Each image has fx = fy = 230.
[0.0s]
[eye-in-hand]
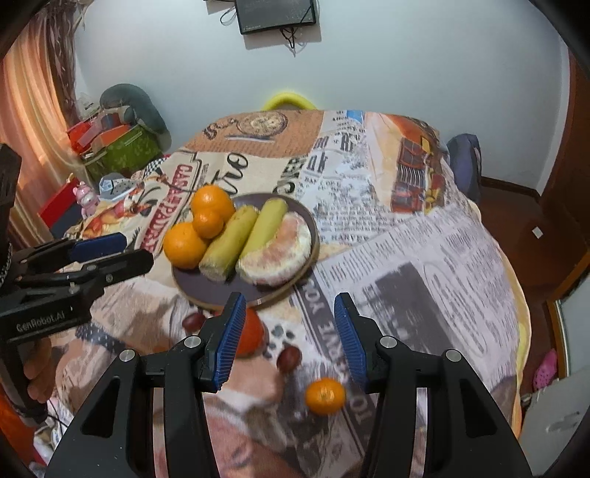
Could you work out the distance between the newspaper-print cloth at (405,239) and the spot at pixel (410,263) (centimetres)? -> 3.9 cm
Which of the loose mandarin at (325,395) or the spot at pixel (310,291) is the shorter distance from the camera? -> The loose mandarin at (325,395)
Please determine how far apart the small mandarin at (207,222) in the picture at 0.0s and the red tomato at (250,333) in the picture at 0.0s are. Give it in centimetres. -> 13.4 cm
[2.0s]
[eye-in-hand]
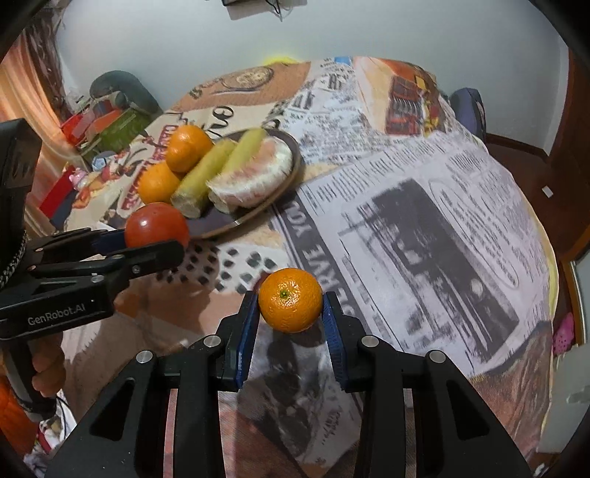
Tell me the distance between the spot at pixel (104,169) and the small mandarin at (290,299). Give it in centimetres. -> 45.7 cm
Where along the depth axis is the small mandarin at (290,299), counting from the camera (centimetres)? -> 10.4 cm
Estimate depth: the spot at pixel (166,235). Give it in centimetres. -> 13.9 cm
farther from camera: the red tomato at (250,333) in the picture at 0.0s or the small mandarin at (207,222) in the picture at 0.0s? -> The small mandarin
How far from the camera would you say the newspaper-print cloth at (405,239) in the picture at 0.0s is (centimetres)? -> 26.8 cm
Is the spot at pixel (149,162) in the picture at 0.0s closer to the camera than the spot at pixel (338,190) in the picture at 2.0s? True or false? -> False
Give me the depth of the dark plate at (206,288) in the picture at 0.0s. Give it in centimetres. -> 25.4 cm
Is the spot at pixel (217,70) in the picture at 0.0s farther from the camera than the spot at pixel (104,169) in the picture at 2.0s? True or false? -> True
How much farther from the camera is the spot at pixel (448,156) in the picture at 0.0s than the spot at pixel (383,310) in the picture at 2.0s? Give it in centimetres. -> 37.7 cm
